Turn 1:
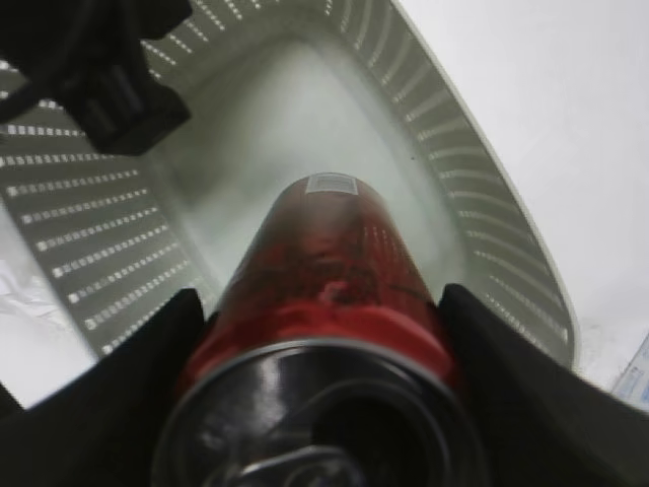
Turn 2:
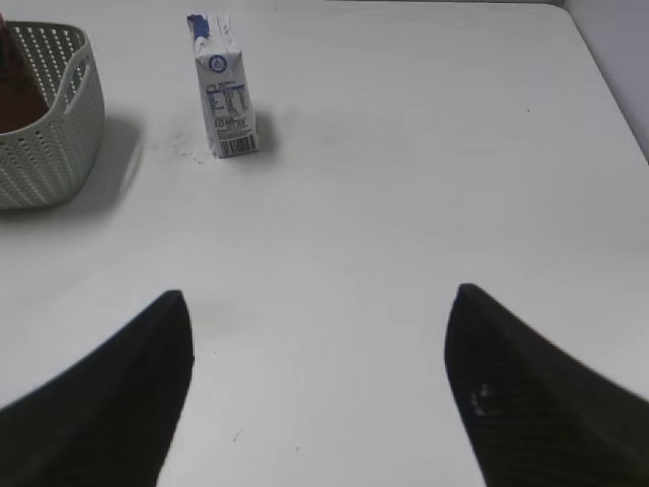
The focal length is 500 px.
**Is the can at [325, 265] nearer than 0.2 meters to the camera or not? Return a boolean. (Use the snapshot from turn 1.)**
True

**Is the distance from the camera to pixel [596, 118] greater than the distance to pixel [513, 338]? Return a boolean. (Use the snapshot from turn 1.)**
True

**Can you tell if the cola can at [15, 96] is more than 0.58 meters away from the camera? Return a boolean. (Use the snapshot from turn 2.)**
False

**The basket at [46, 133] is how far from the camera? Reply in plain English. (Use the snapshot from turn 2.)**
Looking through the camera, the basket at [46, 133] is about 0.356 meters away.

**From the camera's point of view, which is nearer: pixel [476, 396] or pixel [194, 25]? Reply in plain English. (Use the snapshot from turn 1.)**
Between pixel [476, 396] and pixel [194, 25], the one closer to the camera is pixel [476, 396].

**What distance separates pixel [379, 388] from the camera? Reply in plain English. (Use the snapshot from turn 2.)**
The camera sees pixel [379, 388] at a depth of 0.314 meters.

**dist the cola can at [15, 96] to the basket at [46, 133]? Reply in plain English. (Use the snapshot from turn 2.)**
Measured point to point, the cola can at [15, 96] and the basket at [46, 133] are 0.047 meters apart.

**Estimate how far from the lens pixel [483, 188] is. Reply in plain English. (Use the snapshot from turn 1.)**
From the lens, pixel [483, 188] is about 0.261 meters away.

